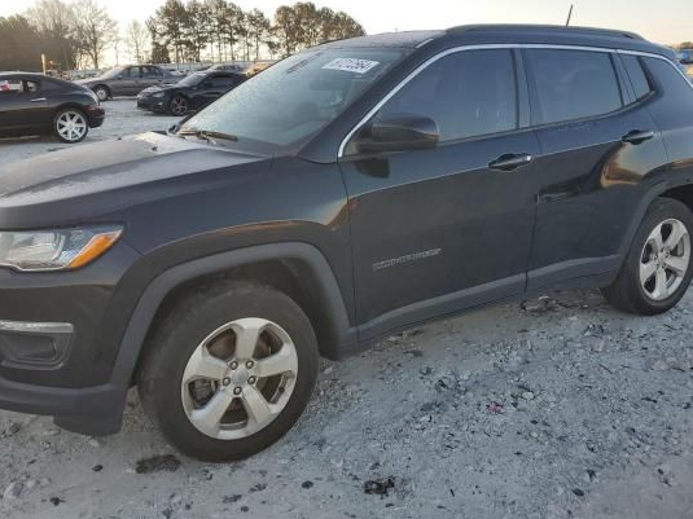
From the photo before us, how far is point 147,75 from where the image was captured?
25849mm

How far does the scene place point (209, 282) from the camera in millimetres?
2484

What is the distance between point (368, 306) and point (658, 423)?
1456 mm

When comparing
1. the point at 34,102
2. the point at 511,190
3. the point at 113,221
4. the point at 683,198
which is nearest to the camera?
the point at 113,221

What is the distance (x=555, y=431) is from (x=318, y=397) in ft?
3.66

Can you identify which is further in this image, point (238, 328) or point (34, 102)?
point (34, 102)

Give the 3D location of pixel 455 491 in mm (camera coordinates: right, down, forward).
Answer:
(426, 911, 2512)

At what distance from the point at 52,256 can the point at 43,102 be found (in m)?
10.8

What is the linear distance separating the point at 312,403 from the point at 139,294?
47.1 inches

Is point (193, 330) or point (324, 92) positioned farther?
point (324, 92)

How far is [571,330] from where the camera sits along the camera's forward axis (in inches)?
155

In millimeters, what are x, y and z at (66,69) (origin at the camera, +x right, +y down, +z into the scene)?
(-32221, -21925, 70607)

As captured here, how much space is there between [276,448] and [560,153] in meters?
2.06

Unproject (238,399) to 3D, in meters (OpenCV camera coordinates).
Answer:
(-0.44, 0.57, 2.58)

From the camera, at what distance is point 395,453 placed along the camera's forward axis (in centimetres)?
273

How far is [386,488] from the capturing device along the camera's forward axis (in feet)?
8.27

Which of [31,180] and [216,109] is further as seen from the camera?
[216,109]

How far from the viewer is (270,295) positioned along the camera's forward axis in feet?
8.25

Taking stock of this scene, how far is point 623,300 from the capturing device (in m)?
4.00

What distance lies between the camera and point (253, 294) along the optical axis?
247 cm

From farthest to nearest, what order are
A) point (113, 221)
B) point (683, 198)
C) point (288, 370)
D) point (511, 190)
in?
1. point (683, 198)
2. point (511, 190)
3. point (288, 370)
4. point (113, 221)

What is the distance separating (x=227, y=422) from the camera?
263 cm

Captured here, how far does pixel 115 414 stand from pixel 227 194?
930 millimetres
